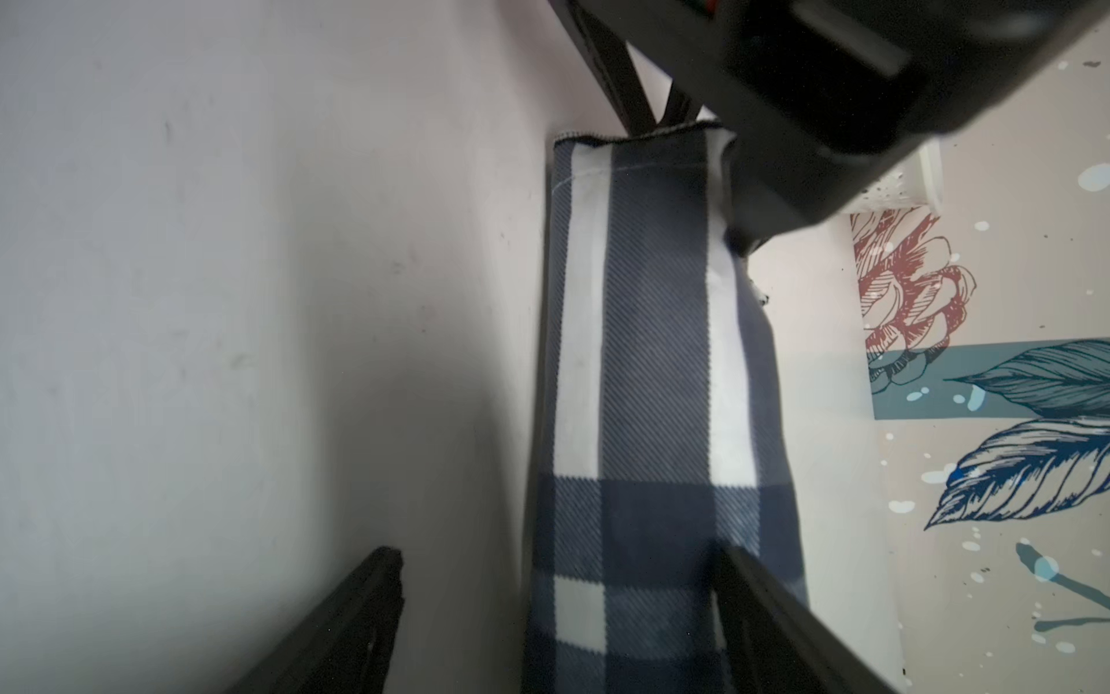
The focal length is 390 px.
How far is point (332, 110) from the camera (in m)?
0.093
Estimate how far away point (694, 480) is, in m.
0.095
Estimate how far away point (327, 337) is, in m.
0.090
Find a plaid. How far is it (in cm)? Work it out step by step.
Position in the image: (665, 473)
Endpoints: (542, 404), (779, 418)
Span in pixels = √((779 − 542)² + (418 − 404)²) = 237 px
Physical span ≈ 6.4 cm
Depth = focal length × physical span ÷ span in pixels = 390 × 6.4 ÷ 237 = 10.5 cm
